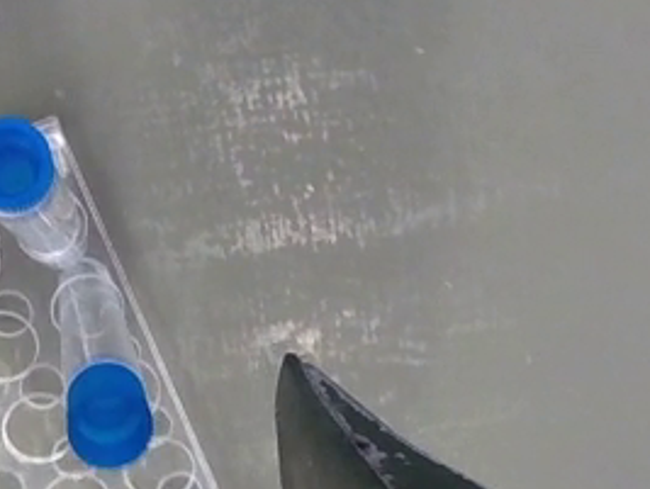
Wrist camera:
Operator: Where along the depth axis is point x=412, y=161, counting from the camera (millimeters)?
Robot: Maybe 234 millimeters.
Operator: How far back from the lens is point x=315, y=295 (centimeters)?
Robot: It's roughly 23.3 centimeters from the lens.
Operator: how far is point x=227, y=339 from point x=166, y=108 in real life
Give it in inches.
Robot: Straight line: 2.2 inches.
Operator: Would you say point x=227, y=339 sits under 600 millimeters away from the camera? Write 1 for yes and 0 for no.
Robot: 1
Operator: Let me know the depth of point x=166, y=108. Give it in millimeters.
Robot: It's roughly 217 millimeters from the lens.
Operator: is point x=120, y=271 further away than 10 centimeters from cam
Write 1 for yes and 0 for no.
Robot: 1
